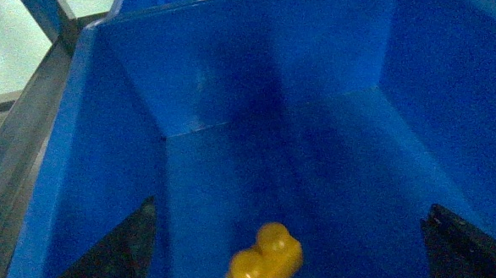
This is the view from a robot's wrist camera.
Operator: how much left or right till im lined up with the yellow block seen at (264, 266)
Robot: 0.1 centimeters to the left
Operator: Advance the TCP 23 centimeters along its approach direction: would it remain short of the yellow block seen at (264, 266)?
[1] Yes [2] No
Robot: 2
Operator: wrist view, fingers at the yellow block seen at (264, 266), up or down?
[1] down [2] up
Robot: 1
